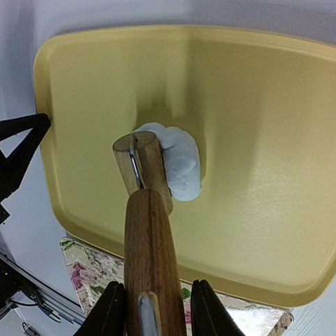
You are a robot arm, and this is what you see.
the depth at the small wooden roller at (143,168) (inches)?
5.7 inches.
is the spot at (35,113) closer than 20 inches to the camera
Yes.
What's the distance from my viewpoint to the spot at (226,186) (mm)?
179 millimetres.
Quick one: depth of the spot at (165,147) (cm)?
15.6 centimetres.
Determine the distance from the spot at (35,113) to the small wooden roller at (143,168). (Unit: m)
0.170 metres.
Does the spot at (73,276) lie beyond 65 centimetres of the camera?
No.
